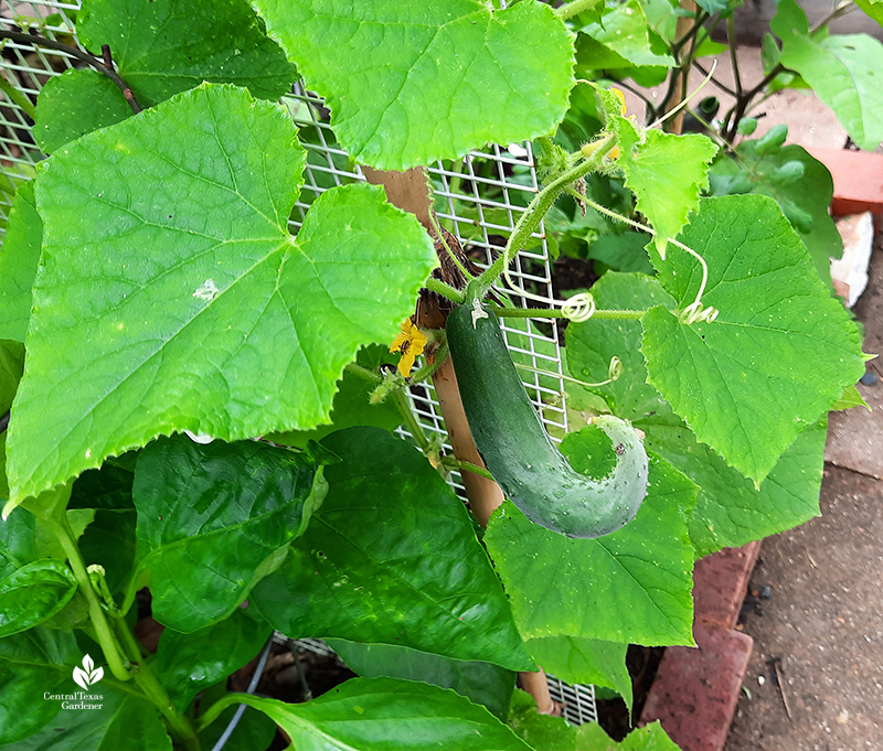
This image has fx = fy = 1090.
* **the large green leaf at (197,286) - width:** 230 mm
* **the plant leaf stalk at (540,213) est. width:** 10 mm
* **the plant leaf stalk at (540,213) to the green cucumber fruit at (532,444) straight line:** 141 mm
